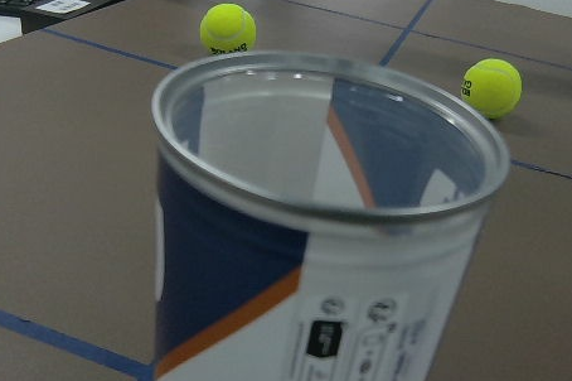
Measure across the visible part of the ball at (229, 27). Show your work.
Actual size ≈ 6.6 cm
Opposite edges: (201, 30), (254, 25)
Apparent size = √((254 − 201)² + (30 − 25)²) = 53 px
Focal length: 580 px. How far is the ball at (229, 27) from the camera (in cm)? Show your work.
Depth = focal length × actual size / apparent size = 580 × 6.6 / 53 = 72.2 cm
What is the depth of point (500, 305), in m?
0.413
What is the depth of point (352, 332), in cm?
11.4
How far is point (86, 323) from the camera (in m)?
0.343
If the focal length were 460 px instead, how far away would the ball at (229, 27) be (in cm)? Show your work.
Depth = focal length × actual size / apparent size = 460 × 6.6 / 53 = 57.3 cm
